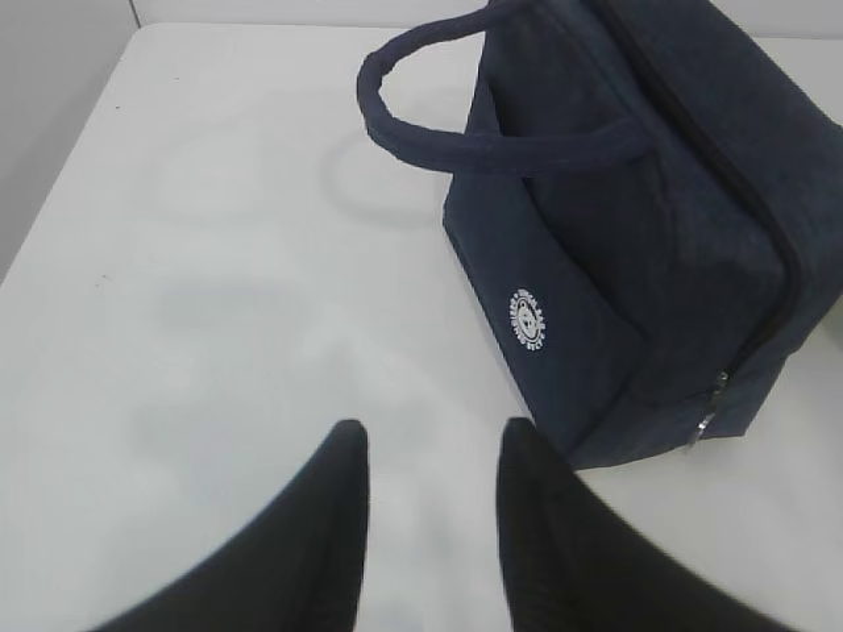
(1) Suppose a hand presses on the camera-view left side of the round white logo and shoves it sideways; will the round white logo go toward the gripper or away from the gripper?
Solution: away from the gripper
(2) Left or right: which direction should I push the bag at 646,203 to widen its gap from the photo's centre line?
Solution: right
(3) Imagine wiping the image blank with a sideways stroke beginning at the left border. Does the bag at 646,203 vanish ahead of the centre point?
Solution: no
